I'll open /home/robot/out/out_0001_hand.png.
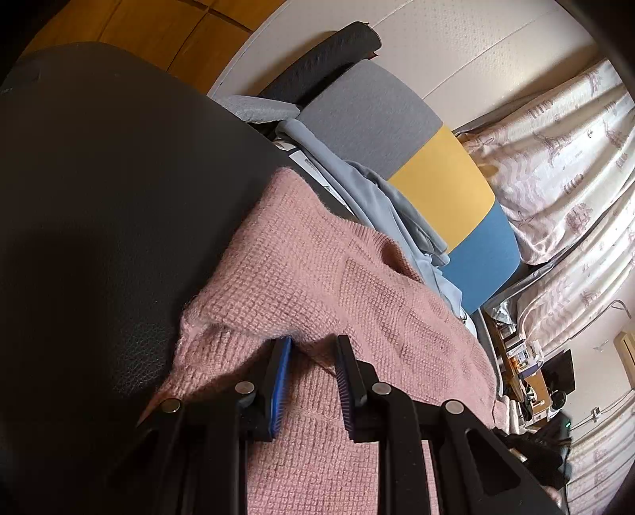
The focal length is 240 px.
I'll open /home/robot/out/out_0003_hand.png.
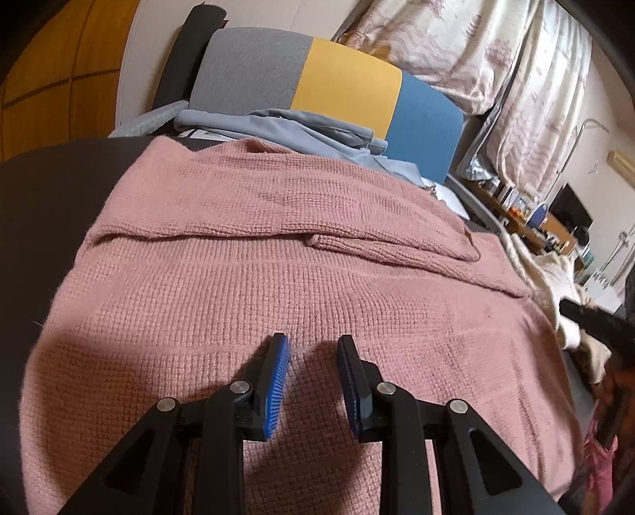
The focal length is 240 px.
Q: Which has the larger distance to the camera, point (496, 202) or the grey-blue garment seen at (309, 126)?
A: point (496, 202)
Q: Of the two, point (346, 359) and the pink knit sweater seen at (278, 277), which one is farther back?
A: the pink knit sweater seen at (278, 277)
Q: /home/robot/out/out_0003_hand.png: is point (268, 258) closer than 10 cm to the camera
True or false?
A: false
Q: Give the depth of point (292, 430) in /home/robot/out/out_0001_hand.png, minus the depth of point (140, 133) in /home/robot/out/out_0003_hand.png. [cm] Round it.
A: -30 cm
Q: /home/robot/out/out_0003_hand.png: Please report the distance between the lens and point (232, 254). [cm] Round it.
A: ~16 cm
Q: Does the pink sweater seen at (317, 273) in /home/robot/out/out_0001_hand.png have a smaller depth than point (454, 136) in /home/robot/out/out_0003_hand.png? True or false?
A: true
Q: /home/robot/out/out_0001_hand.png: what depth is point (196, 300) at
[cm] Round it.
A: ~10 cm
